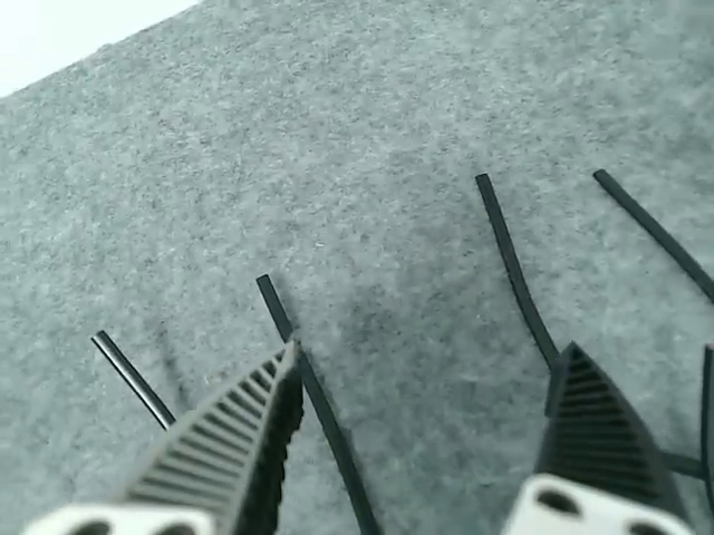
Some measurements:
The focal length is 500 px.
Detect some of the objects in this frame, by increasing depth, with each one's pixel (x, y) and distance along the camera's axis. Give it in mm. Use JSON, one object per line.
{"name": "black rubber strip", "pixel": [707, 396], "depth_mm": 167}
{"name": "black rubber strip", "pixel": [341, 450], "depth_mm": 179}
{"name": "black rubber strip", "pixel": [531, 315], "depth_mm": 190}

